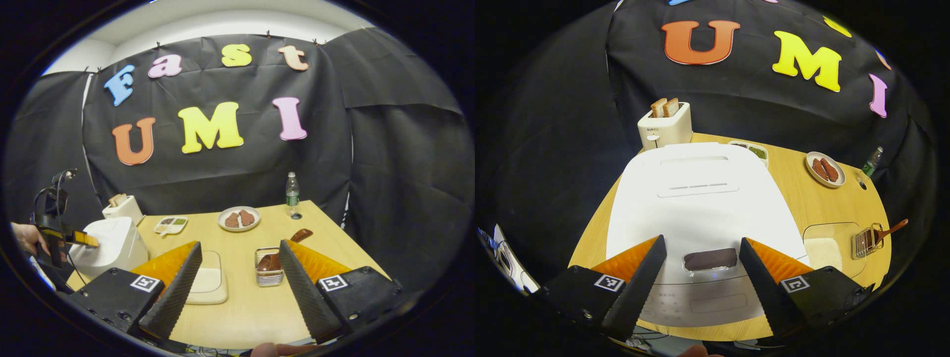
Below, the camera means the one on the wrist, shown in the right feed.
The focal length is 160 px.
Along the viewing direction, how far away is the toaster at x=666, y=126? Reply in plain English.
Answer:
Roughly 14.2 inches.
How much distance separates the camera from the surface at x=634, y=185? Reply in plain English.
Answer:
About 7.8 inches.
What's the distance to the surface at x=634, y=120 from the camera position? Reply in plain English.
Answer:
I'd say 24.5 inches.
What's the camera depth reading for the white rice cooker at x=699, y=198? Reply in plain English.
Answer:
7.6 inches or so.
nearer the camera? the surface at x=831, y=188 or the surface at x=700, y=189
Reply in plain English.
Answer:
The surface at x=700, y=189 is in front.
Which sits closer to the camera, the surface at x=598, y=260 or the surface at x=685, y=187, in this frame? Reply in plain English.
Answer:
Looks like the surface at x=685, y=187.
